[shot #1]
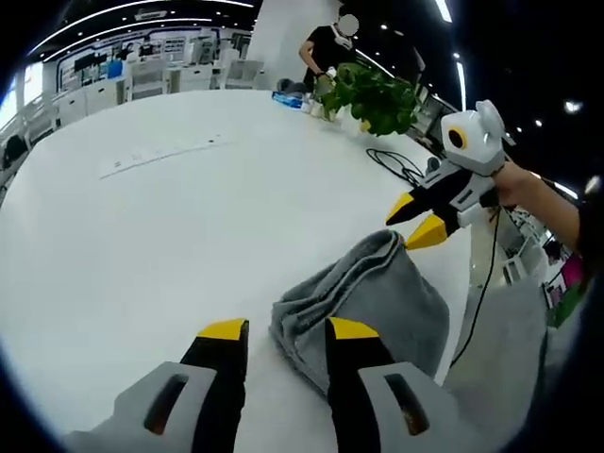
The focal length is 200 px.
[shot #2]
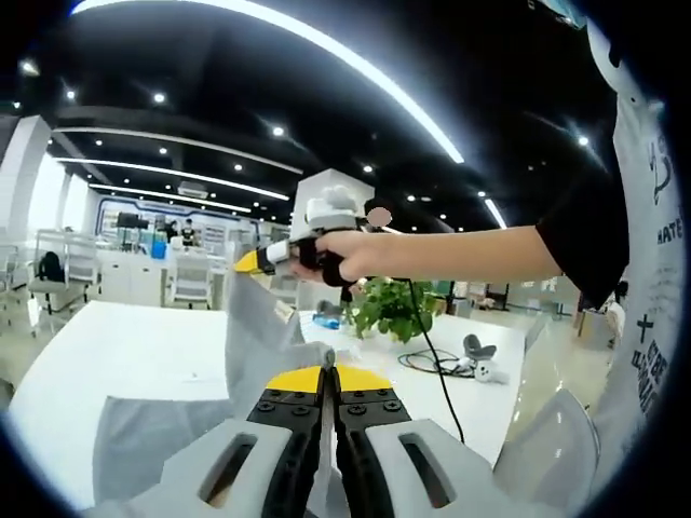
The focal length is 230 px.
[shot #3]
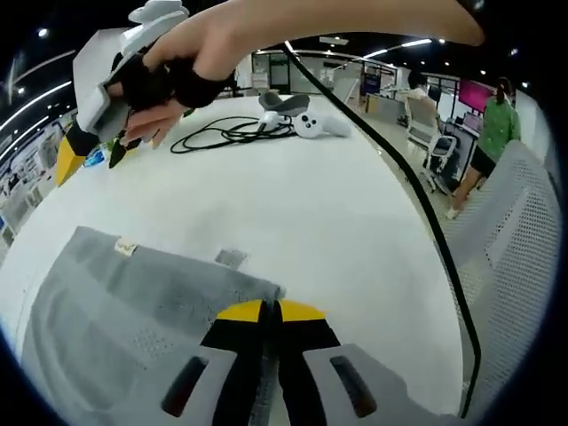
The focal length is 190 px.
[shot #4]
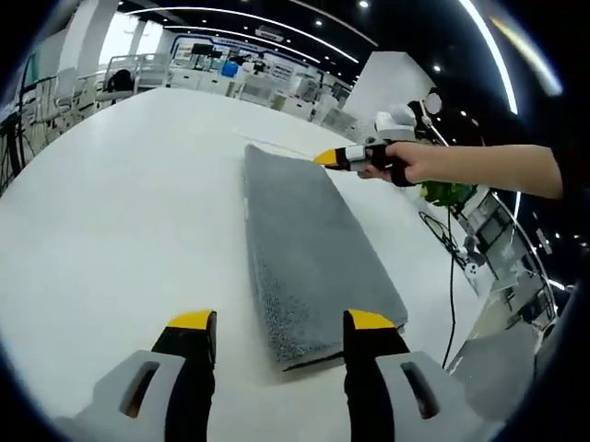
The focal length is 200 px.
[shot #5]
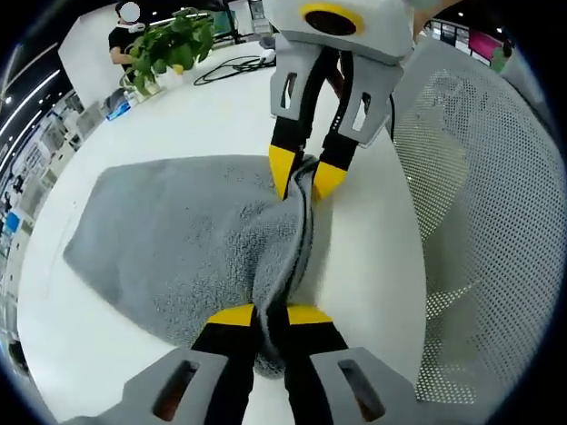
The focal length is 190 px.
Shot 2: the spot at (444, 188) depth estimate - 4018 mm.
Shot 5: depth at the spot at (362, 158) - 193 mm.
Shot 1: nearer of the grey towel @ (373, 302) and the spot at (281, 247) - The grey towel @ (373, 302).
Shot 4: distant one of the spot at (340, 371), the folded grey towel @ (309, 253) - The folded grey towel @ (309, 253).
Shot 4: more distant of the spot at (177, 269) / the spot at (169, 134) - The spot at (169, 134).
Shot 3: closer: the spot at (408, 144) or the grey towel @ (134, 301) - The grey towel @ (134, 301).
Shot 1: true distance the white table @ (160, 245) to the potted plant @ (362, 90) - 677 mm.
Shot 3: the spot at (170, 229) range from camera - 180 mm.
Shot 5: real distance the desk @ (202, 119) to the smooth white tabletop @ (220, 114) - 35 mm.
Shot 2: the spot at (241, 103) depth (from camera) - 2283 mm.
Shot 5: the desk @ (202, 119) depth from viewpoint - 286 mm.
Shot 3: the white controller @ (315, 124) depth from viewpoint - 372 mm.
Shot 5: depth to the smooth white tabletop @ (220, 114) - 284 mm.
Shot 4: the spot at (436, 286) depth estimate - 311 mm.
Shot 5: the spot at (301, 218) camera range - 130 mm.
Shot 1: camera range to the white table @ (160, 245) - 189 mm.
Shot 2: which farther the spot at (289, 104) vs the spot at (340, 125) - The spot at (340, 125).
